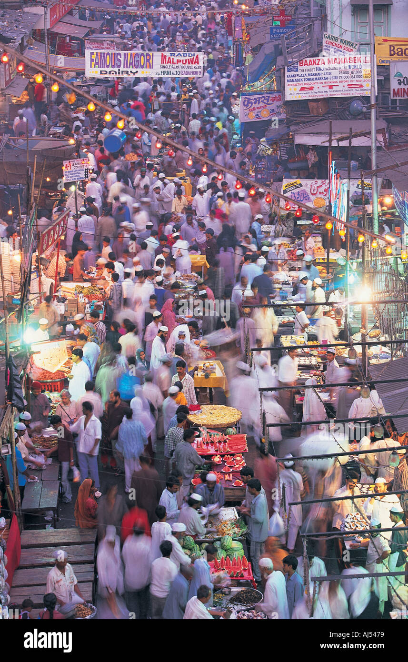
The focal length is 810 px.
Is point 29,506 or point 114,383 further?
point 114,383

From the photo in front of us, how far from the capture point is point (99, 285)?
45.9ft

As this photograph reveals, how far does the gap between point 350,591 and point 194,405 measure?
3.95 m

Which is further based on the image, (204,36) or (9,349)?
(204,36)

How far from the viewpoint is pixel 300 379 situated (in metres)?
11.7

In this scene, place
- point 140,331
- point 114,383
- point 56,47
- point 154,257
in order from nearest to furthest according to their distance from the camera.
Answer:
point 114,383 → point 140,331 → point 154,257 → point 56,47

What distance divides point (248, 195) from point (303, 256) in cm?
240

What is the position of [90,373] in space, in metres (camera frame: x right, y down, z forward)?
(-1.52, 0.57, 10.91)

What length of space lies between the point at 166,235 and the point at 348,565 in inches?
357

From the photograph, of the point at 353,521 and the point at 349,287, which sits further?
the point at 349,287

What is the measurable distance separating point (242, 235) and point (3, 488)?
9.50 m

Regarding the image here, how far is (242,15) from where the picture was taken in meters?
32.2

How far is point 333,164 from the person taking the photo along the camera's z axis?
1788 centimetres

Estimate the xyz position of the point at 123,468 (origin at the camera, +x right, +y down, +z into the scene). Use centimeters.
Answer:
(-99, 169, 996)

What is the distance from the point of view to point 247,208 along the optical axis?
54.0 ft

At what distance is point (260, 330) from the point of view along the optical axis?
12.3 meters

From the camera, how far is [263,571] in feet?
24.1

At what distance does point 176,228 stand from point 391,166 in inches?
233

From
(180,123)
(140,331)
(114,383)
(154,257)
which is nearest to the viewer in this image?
(114,383)

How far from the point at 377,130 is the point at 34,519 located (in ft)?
52.7

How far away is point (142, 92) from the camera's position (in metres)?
24.6

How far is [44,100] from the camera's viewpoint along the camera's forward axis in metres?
24.1
